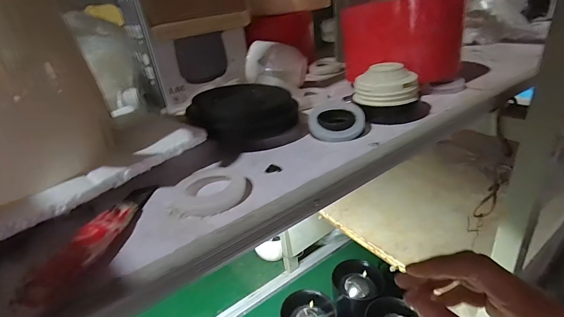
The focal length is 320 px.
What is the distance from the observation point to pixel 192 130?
30.5cm

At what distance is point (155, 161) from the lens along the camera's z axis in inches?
10.86

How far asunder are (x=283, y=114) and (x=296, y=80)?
13.1 centimetres

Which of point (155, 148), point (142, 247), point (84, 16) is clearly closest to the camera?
point (142, 247)

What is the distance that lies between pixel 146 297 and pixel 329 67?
1.644 ft

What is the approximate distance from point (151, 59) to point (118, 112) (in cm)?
9.5

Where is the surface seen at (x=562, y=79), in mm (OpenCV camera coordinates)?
(293, -82, 334)

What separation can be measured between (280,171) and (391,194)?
71.4 centimetres

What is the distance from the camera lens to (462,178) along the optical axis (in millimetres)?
934

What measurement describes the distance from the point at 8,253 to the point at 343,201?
759 millimetres

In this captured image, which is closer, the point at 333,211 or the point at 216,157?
the point at 216,157

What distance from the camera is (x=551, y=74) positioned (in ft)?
1.093

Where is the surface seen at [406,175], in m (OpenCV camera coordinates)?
(0.384, 0.051, 0.986)

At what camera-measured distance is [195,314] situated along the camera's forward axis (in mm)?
1036

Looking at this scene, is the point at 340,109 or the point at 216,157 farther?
the point at 340,109

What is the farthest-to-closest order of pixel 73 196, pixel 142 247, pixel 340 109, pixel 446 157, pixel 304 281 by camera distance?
pixel 304 281 > pixel 446 157 > pixel 340 109 > pixel 73 196 > pixel 142 247

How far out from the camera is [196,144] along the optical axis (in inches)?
11.61

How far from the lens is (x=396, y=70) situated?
34.3 centimetres

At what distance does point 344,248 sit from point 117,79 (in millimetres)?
962

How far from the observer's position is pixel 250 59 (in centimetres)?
46.9

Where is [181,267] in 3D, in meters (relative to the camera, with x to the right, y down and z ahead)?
(-0.060, 0.065, 0.191)

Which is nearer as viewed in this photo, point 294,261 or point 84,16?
point 84,16

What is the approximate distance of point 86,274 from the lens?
184 mm
